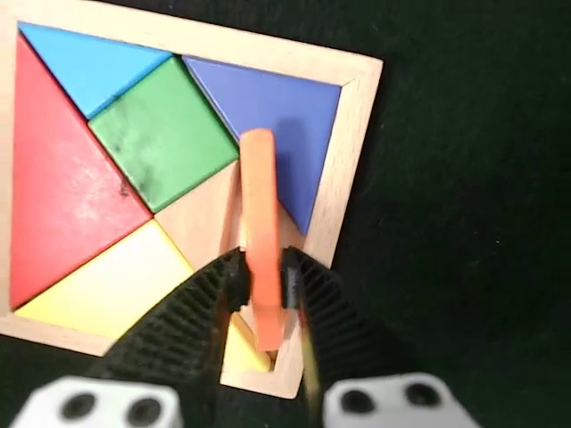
Which of the dark blue triangle at column 276, row 102 and the yellow triangle at column 115, row 281 is at the greater distance from the camera? Reply in plain English. Out of the dark blue triangle at column 276, row 102 and the yellow triangle at column 115, row 281, the one further from the camera is the yellow triangle.
Estimate depth: the square wooden tray at column 358, row 143. (Unit: mm) Reply in plain English. From the lens, the square wooden tray at column 358, row 143 is about 129 mm away.
Depth of the green square at column 165, row 143 from the viewer, in mm? Reply in plain English. The estimated depth of the green square at column 165, row 143 from the camera is 133 mm.
Give the depth of the red triangle at column 62, row 204 relative to the camera. (Unit: mm) Reply in plain English. The red triangle at column 62, row 204 is at a depth of 143 mm.
What depth would a depth sensor at the camera report for point column 239, row 78, in mm? Reply in plain English. From the lens, point column 239, row 78 is about 127 mm away.
Now determine: point column 339, row 250 or point column 272, row 282, which is farther from the camera? Reply in plain English. Between point column 272, row 282 and point column 339, row 250, the one that lies farther from the camera is point column 339, row 250.
